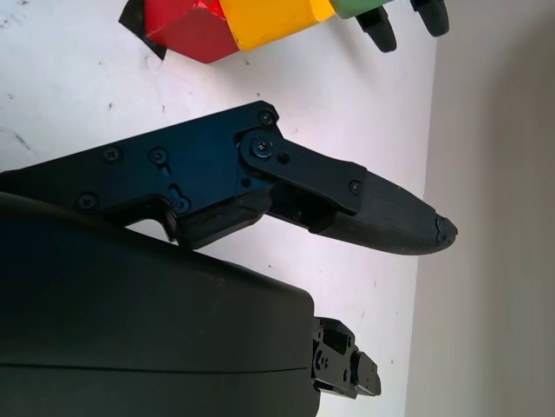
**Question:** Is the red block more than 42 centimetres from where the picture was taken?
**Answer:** No.

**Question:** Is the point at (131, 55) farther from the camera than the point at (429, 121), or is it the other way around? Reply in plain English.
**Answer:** Of the point at (131, 55) and the point at (429, 121), the camera is farther from the point at (429, 121).

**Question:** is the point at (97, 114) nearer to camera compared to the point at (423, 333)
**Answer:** Yes.

